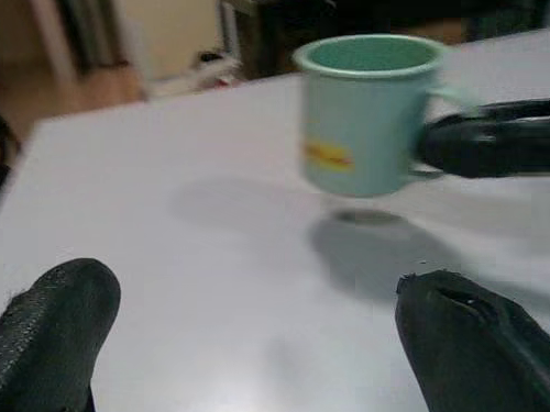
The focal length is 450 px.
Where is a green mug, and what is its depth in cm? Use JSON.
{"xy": [370, 86], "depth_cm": 24.4}
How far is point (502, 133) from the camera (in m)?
0.219
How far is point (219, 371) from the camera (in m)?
0.254
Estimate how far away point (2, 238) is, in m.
0.384
